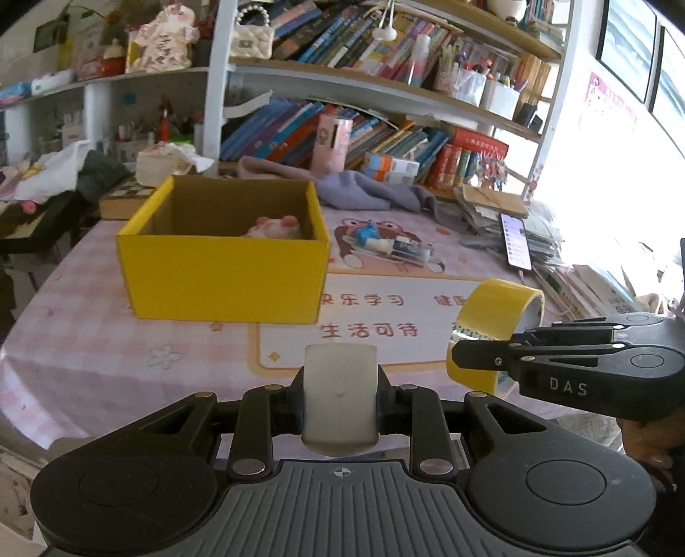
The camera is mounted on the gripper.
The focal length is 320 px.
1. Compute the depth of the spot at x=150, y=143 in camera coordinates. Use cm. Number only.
73.7
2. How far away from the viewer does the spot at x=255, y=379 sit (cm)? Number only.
31.8
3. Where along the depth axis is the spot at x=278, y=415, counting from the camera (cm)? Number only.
9.3
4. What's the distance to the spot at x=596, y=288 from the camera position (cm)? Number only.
53.4
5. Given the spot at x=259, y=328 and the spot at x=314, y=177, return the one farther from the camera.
spot at x=314, y=177
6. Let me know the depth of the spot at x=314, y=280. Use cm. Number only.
35.8
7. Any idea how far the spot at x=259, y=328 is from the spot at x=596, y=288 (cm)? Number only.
67.0
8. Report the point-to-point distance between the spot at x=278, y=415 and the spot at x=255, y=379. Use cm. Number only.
24.2
